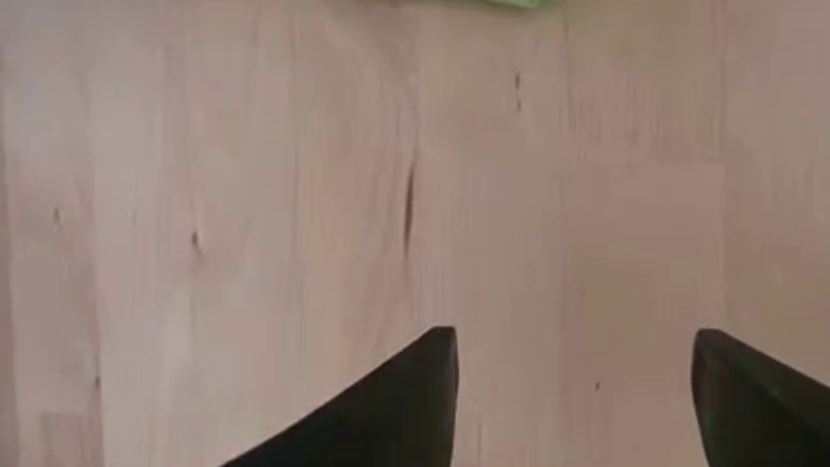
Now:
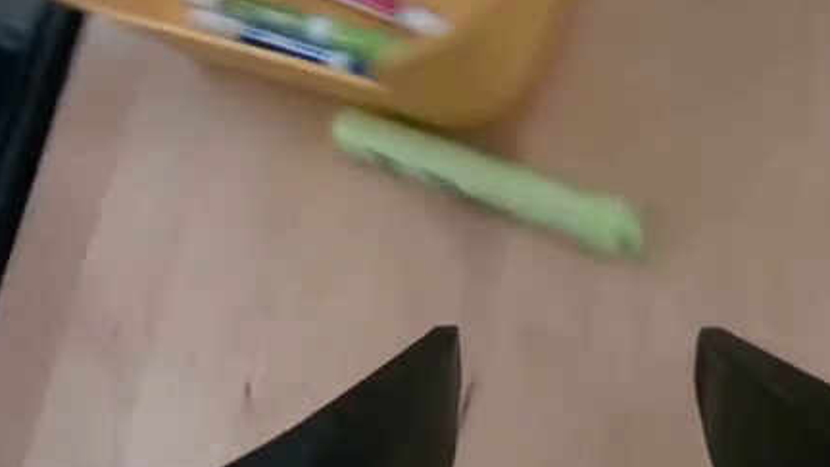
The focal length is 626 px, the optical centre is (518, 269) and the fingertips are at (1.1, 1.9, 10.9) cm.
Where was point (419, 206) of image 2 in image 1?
[316, 3]
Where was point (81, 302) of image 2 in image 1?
[16, 191]
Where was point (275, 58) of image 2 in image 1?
out of view
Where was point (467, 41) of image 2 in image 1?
out of view
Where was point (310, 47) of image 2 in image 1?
out of view
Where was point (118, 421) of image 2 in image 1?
[85, 304]
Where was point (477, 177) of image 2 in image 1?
out of view
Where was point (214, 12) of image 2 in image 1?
out of view
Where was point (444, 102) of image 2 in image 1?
out of view
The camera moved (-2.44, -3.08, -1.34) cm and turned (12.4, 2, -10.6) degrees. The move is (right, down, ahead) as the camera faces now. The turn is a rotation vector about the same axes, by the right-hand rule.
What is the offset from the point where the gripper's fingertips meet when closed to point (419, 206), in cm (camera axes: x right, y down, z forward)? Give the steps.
Same point in image 1: (316, 3)
Lens distortion: small
With the camera's turn undone = (316, 3) rotated by (-12.4, -2, 10.6) degrees = (344, 117)
Parallax in y = 117 − 206 = -89 px
Pixels from centre = 117 − 269 = -152 px
Depth = (focal length × move down − pixels from centre × move ahead) / parallax = (626 × (-3.08) − (-152) × (-1.34)) / (-89) = (-1928.08 − 203.68) / (-89) = -2131.76 / (-89) = 24.0 cm
Right of the camera = (x − centre x) × depth / focal length = (419 − 518) × 24.0 / 626 = -3.8 cm
Down from the camera = (y − centre y) × depth / focal length = (206 − 269) × 24.0 / 626 = -2.4 cm
Offset = (right, down, depth) − fingertips = (-3.8, -2.4, 24.0) − (1.1, 1.9, 10.9) = (-4.9, -4.3, 13.1) cm
Between the fingers? no
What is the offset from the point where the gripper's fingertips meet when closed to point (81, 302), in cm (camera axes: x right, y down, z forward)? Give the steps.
Same point in image 1: (16, 191)
Lens distortion: small
With the camera's turn undone = (16, 191) rotated by (-12.4, -2, 10.6) degrees = (0, 232)
Parallax in x = 0 − 81 = -81 px
Pixels from centre = 0 − 518 = -518 px
Depth = (focal length × move right − pixels from centre × move ahead) / parallax = (626 × (-2.44) − (-518) × (-1.34)) / (-81) = (-1527.44 − 694.12) / (-81) = -2221.56 / (-81) = 27.4 cm
Right of the camera ≈ -19.4 cm
Down from the camera ≈ 1.5 cm
Offset = (right, down, depth) − fingertips = (-19.4, 1.5, 27.4) − (1.1, 1.9, 10.9) = (-20.5, -0.4, 16.5) cm
Between the fingers? no
